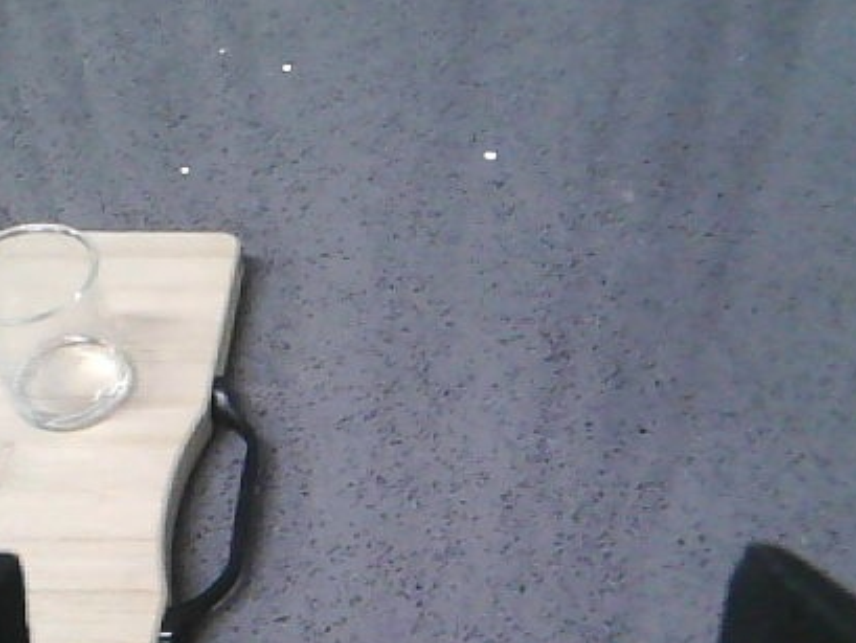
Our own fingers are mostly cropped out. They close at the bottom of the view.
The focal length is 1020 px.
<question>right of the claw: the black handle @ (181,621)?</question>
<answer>nope</answer>
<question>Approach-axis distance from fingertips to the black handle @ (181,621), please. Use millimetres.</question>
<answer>around 176 mm</answer>
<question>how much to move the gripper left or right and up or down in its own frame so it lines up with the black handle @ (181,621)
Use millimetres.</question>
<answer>left: 65 mm / down: 126 mm</answer>
